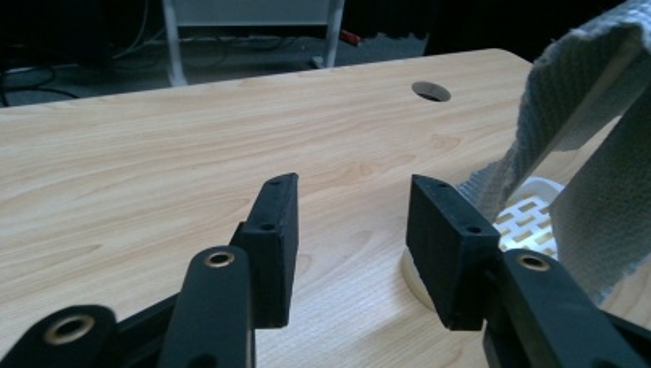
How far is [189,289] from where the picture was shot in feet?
0.198

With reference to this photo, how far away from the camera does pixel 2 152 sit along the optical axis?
253mm

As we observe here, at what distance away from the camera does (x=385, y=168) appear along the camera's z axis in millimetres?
310

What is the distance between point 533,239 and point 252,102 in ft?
0.901

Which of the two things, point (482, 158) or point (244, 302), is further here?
point (482, 158)

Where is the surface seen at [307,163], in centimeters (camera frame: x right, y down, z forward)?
(-1.5, -1.7, 29.8)

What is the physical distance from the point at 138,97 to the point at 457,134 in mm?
322

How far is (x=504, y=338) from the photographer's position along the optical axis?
6.9 cm

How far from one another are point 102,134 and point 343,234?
21.3 centimetres

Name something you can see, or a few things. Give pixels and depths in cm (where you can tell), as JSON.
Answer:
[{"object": "cloth", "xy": [603, 152]}, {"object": "white slotted rack", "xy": [530, 215], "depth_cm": 27.6}]

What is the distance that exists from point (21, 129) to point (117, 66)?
1.488 m

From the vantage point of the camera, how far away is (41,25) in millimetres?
1231

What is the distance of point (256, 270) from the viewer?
3.00 inches

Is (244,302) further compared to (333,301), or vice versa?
(333,301)

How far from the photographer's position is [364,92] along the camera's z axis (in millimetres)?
404

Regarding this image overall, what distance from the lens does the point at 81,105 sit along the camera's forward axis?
0.306 metres

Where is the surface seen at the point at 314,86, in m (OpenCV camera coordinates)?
(-0.013, -0.110, 0.396)

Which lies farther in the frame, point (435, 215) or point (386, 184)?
point (386, 184)
